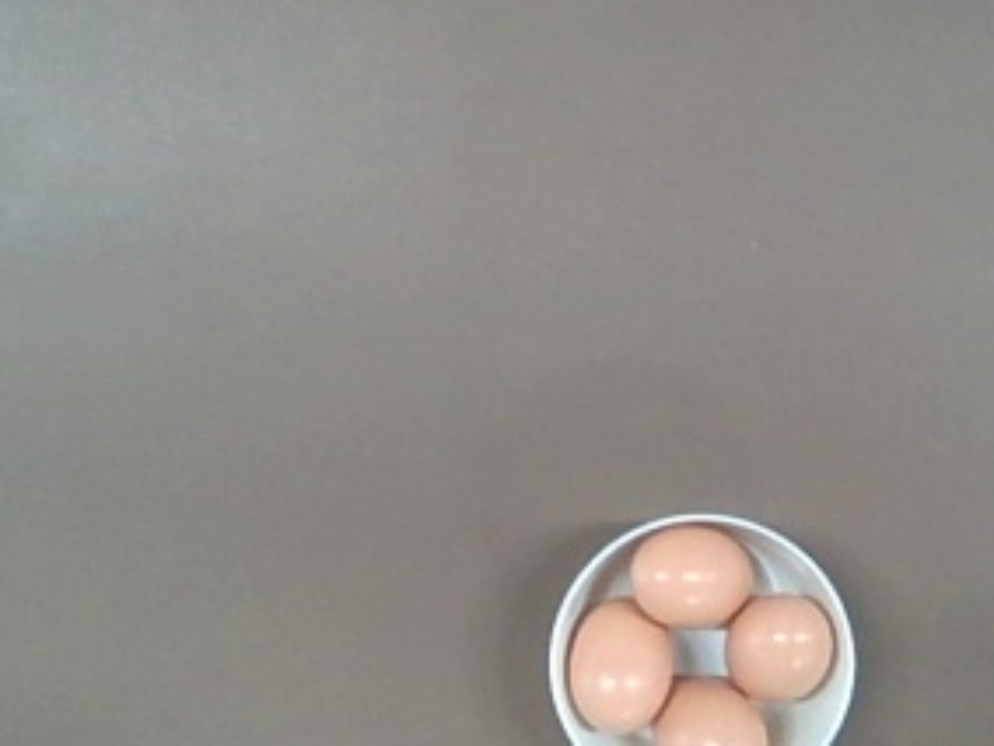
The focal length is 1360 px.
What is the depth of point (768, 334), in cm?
56.4
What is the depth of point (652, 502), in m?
0.569
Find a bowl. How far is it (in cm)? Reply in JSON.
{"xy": [799, 726], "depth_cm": 53.4}
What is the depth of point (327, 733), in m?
0.579
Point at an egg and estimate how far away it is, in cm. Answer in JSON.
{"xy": [691, 569], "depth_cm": 52.3}
